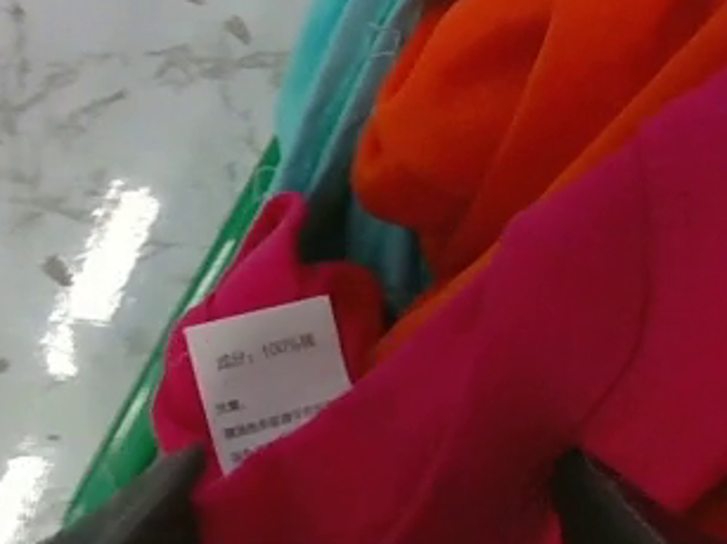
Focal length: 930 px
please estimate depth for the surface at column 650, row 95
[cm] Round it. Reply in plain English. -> From the lens, the surface at column 650, row 95 is about 14 cm away.
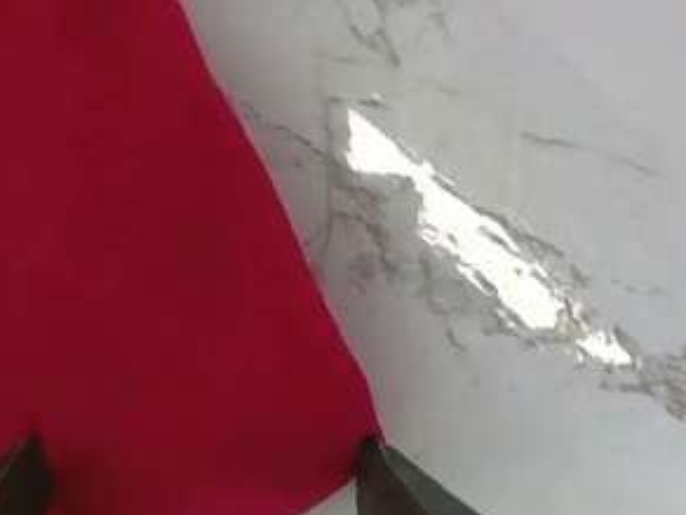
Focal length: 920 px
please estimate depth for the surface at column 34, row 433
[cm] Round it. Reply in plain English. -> From the lens, the surface at column 34, row 433 is about 14 cm away.
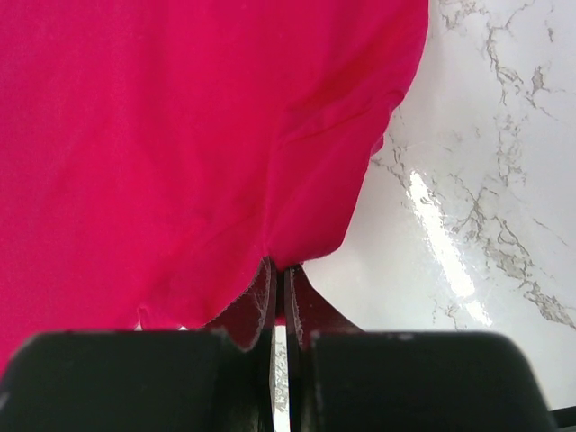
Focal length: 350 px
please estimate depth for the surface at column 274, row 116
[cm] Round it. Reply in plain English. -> From the lens, the surface at column 274, row 116 is about 21 cm away.
